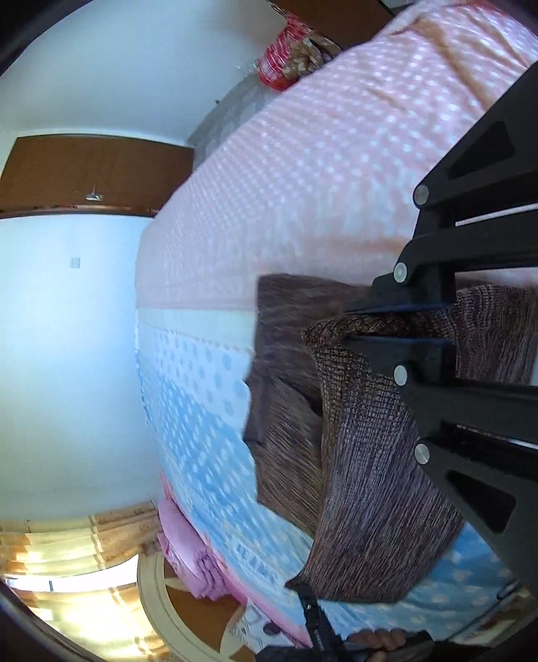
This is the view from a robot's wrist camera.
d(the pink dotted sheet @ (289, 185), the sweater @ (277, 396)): 10 inches
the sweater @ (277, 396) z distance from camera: 12 inches
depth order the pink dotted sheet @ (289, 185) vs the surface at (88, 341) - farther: The surface at (88, 341)
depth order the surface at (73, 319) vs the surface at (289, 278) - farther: The surface at (73, 319)
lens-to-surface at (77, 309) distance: 58 inches
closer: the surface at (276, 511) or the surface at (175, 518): The surface at (276, 511)
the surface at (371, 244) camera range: 8 inches
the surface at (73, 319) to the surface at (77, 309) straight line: 3 inches
